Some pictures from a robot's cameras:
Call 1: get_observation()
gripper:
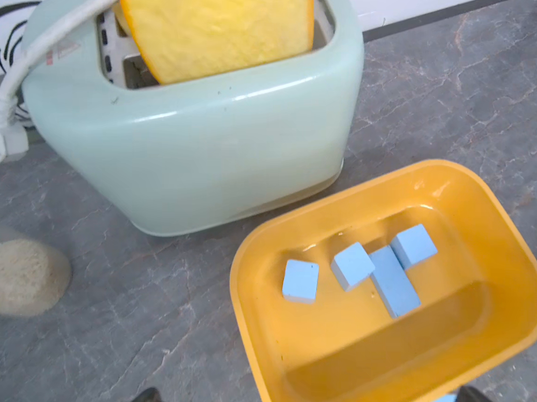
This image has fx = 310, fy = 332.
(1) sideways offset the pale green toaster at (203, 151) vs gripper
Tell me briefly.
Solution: I'd say 3 inches to the left.
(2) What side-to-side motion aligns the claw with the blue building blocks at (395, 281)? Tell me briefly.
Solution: It comes to 3 inches to the right.
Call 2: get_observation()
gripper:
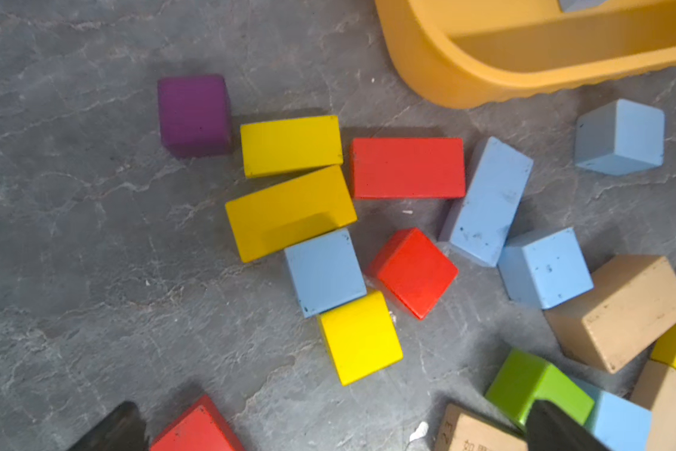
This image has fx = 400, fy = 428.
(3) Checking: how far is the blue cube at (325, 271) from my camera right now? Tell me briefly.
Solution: The depth is 7 inches.
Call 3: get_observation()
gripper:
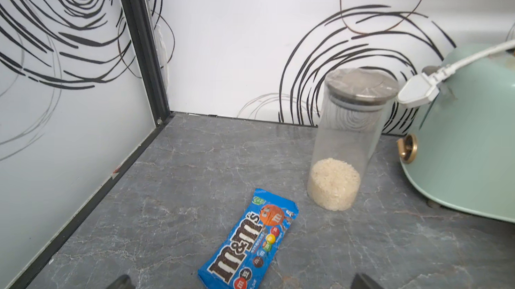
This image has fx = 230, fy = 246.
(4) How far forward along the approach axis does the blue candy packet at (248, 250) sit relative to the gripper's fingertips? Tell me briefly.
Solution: 5 inches or so.
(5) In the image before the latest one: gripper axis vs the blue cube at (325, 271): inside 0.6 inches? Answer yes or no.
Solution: no
